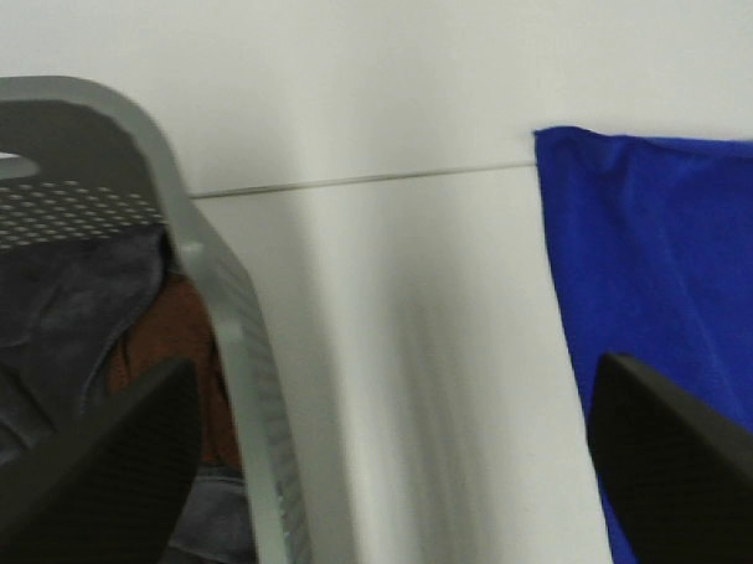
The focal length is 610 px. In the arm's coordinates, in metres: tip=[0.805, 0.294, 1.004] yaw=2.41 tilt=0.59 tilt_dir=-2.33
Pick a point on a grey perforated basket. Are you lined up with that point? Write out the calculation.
Grey perforated basket: pixel (89, 172)
Spot straight below the gripper: (376, 388)
Error right in the picture ≈ -0.129 m
Error up in the picture ≈ 0.091 m
Picture right, in the arm's axes = (cos(yaw), sin(yaw)) = (cos(2.41), sin(2.41)) = (-0.744, 0.668)
Picture up, in the arm's axes = (-sin(yaw), cos(yaw)) = (-0.668, -0.744)
Move = error right × picture right + error up × picture up = -0.129 × (-0.744, 0.668) + 0.091 × (-0.668, -0.744) = (0.035, -0.154) m
New position = tip + move = (0.805, 0.294) + (0.035, -0.154) = (0.840, 0.140) m
Length of the move = √(0.035² + (-0.154)²) = 0.158 m
Lined up (within 0.02 m)? 0.158 ≥ 0.02, so no
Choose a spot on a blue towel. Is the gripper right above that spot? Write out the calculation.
Blue towel: pixel (671, 229)
Spot straight below the gripper: (376, 388)
Error right in the picture ≈ 0.195 m
Error up in the picture ≈ 0.106 m
Picture right, in the arm's axes = (cos(yaw), sin(yaw)) = (cos(2.41), sin(2.41)) = (-0.744, 0.668)
Picture up, in the arm's axes = (-sin(yaw), cos(yaw)) = (-0.668, -0.744)
Move = error right × picture right + error up × picture up = 0.195 × (-0.744, 0.668) + 0.106 × (-0.668, -0.744) = (-0.216, 0.051) m
New position = tip + move = (0.805, 0.294) + (-0.216, 0.051) = (0.589, 0.345) m
Length of the move = √((-0.216)² + 0.051²) = 0.222 m
Lined up (within 0.02 m)? 0.222 ≥ 0.02, so no
